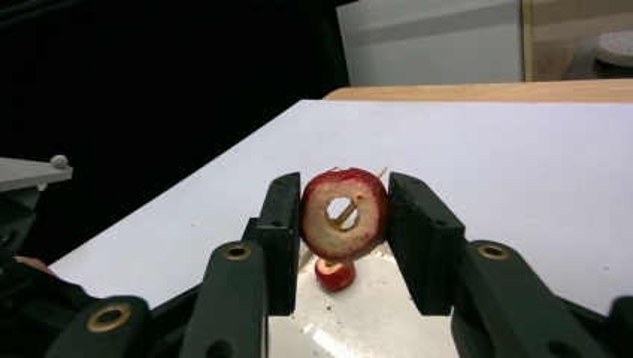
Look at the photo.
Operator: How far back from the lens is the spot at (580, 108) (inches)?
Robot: 12.2
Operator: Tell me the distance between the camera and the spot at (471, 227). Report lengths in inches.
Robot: 9.4
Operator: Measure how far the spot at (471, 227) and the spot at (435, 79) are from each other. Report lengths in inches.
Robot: 60.6
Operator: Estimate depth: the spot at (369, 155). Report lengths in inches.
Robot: 14.9
